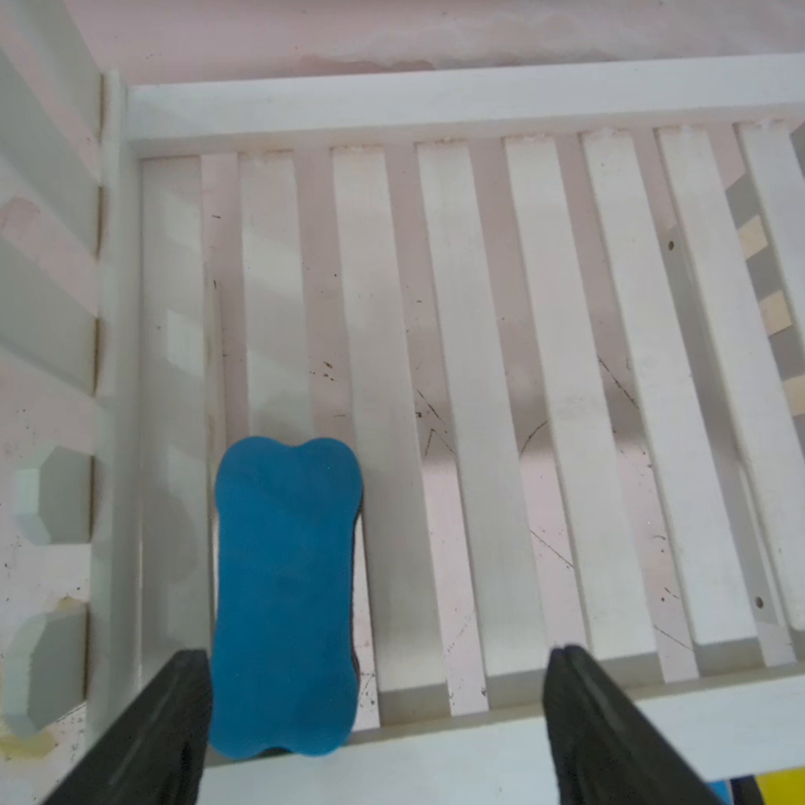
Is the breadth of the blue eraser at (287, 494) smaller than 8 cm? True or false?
true
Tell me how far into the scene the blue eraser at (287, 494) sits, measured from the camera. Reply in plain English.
The depth of the blue eraser at (287, 494) is 13 cm.
